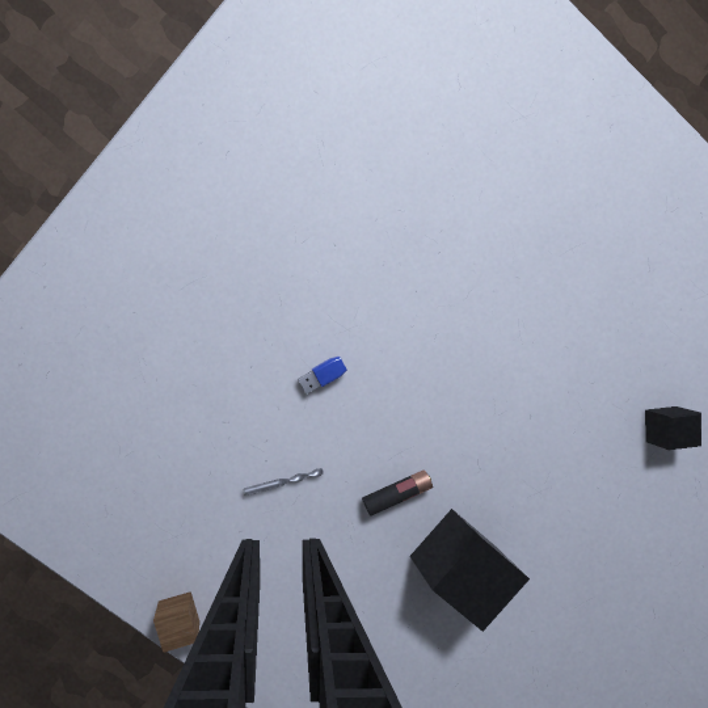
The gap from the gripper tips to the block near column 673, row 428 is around thirty-seven centimetres.
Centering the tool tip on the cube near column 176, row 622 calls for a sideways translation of seven centimetres to the left.
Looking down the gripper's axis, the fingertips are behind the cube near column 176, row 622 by nineteen centimetres.
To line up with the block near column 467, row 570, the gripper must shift right.
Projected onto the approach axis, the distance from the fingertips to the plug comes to twenty-four centimetres.
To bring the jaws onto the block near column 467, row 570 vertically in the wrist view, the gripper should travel fourteen centimetres down.
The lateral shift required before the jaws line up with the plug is three centimetres to the right.
